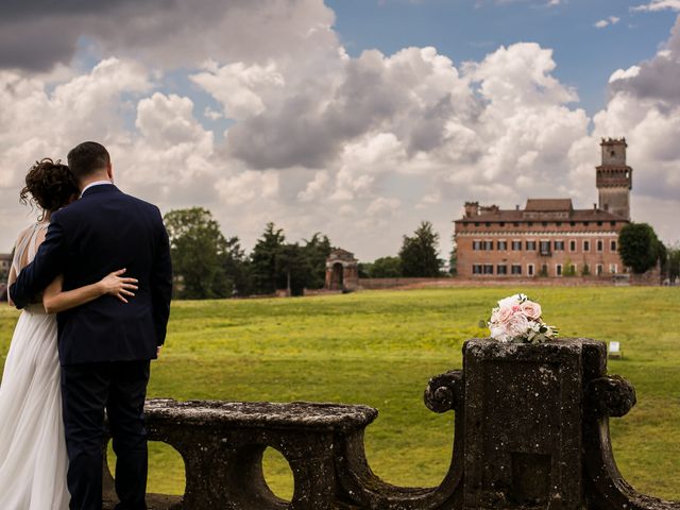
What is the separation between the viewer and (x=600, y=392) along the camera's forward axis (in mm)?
4645

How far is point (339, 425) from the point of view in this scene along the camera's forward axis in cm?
488

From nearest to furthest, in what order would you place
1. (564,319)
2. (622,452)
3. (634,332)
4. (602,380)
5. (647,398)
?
(602,380) → (622,452) → (647,398) → (634,332) → (564,319)

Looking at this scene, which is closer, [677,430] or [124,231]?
[124,231]

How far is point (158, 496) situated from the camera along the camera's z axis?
562cm

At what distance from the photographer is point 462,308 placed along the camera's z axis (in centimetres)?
4584

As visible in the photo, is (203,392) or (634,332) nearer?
(203,392)

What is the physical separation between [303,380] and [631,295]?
1557 inches

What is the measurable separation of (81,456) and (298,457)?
1.21 metres

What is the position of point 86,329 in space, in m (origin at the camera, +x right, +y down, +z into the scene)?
(-1.33, 0.39, 4.53)

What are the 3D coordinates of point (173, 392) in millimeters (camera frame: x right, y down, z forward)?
(-3541, 2930, 18359)

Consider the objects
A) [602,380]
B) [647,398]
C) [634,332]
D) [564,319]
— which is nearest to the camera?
[602,380]

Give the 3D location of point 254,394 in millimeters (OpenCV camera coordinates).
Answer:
(-1765, 2884, 17797)

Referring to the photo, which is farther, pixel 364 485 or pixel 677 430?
pixel 677 430

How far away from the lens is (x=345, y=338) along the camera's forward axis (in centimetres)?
3119

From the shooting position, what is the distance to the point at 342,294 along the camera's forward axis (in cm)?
7531

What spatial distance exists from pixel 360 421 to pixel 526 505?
3.35 ft

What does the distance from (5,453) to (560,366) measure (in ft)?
10.2

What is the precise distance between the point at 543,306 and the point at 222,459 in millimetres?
41872

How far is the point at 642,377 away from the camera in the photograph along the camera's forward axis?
17.9 metres

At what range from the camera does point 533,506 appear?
4727 millimetres

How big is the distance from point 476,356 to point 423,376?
47.2ft

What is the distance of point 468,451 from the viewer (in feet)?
15.7
